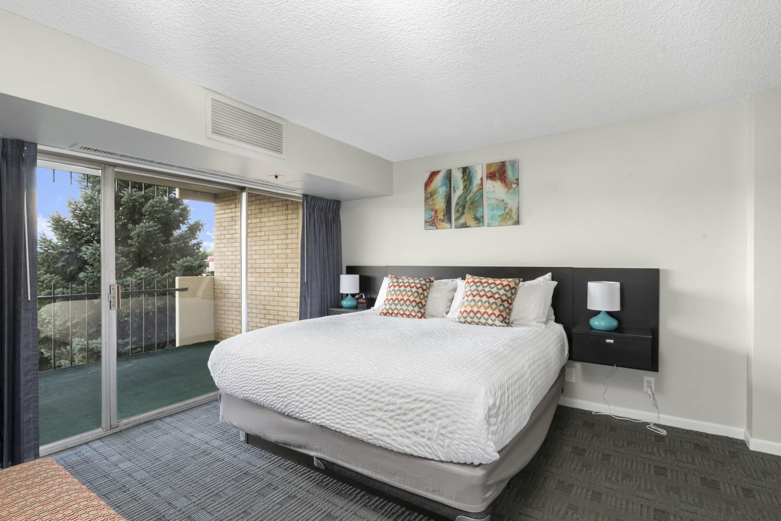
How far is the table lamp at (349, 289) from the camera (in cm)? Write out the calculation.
Opposite edges: (349, 274), (349, 307)
True size ≈ 38.4 cm
Size in pixels = 307 − 274 = 33 px
Focal length ≈ 390 px
Distance = focal length × true size / size in pixels = 390 × 38.4 / 33 = 453.8 cm
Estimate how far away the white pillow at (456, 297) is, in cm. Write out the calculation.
Opposite edges: (461, 279), (451, 318)
True size ≈ 37.1 cm
Size in pixels = √((461 − 451)² + (318 − 279)²) = 40 px
Distance = focal length × true size / size in pixels = 390 × 37.1 / 40 = 361.7 cm
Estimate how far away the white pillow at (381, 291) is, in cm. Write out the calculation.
Opposite edges: (388, 277), (376, 310)
True size ≈ 37.2 cm
Size in pixels = √((388 − 376)² + (310 − 277)²) = 35 px
Distance = focal length × true size / size in pixels = 390 × 37.2 / 35 = 414.5 cm
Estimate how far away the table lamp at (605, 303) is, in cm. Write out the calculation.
Opposite edges: (603, 281), (603, 330)
True size ≈ 37.6 cm
Size in pixels = 330 − 281 = 49 px
Distance = focal length × true size / size in pixels = 390 × 37.6 / 49 = 299.3 cm
